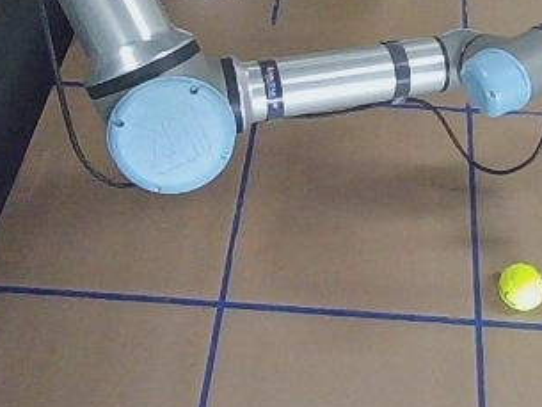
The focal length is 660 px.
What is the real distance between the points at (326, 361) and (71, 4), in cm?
63.4
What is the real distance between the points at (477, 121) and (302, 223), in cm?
38.1
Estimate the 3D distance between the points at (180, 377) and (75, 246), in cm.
28.9
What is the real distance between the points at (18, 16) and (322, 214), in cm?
72.4
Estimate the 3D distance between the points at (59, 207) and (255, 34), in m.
0.500
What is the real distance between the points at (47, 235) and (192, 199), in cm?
24.2
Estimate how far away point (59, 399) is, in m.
0.941
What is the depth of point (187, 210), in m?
1.115
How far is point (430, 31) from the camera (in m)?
1.350
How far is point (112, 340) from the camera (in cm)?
98.7
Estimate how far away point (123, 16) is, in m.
0.601
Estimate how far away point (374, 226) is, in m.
1.094
